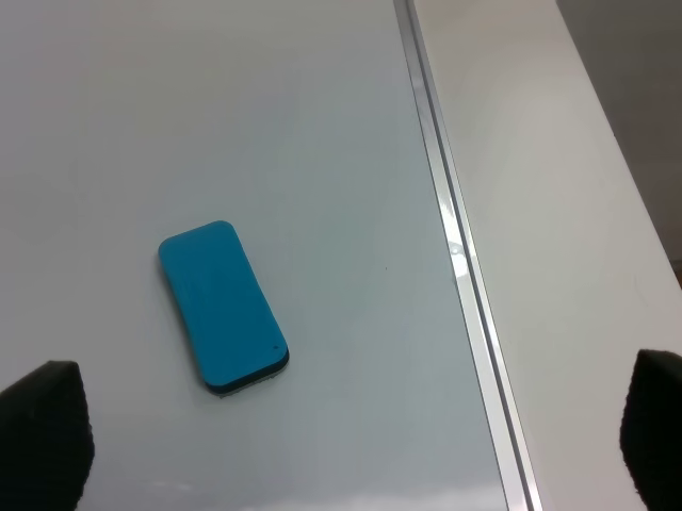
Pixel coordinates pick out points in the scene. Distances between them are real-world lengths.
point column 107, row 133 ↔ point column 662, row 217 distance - 979 mm
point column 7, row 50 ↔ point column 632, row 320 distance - 566 mm
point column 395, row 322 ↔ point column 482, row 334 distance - 54 mm
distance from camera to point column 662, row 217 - 1153 mm
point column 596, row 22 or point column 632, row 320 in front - point column 632, row 320
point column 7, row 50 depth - 594 mm
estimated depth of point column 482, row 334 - 403 mm
